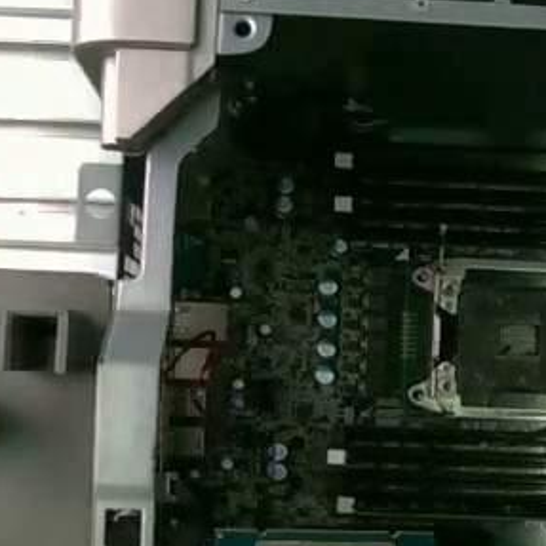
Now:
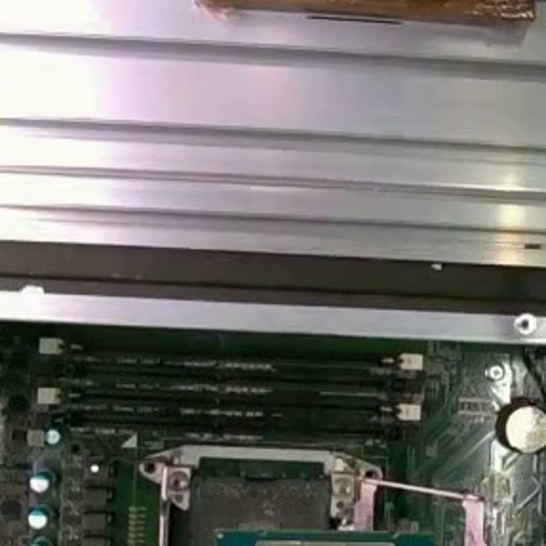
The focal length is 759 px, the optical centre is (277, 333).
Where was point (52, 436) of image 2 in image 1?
[339, 247]
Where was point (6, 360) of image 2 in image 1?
[296, 180]
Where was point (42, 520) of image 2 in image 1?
[333, 320]
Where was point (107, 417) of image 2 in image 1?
[383, 232]
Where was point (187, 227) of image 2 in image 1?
hidden
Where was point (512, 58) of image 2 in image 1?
out of view
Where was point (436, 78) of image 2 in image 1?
out of view
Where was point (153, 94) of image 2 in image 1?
out of view
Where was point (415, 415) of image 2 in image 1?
out of view
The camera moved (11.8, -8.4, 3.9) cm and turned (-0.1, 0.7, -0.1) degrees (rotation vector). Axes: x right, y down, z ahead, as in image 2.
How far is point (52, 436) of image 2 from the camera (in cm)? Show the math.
Match in image 1: (339, 247)
Lens distortion: small
With the camera's turn undone = (339, 247) rotated by (0.1, -0.7, 0.1) degrees = (330, 246)
Disparity in x = 330 - 52 = 278 px
Pixels from centre = 330 - 277 = 53 px
Depth = (focal length × move right - pixels from centre × move ahead) / disparity = (759 × 11.8 - 53 × 3.9) / 278 = (8956.2 - 206.7) / 278 = 8749.5 / 278 = 31.5 cm
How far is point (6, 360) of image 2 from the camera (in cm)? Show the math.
Match in image 1: (296, 180)
Lens distortion: small
With the camera's turn undone = (296, 180) rotated by (0.1, -0.7, 0.1) degrees = (287, 179)
Disparity in x = 287 - 6 = 281 px
Pixels from centre = 287 - 277 = 10 px
Depth = (focal length × move right - pixels from centre × move ahead) / disparity = (759 × 11.8 - 10 × 3.9) / 281 = (8956.2 - 39) / 281 = 8917.2 / 281 = 31.7 cm
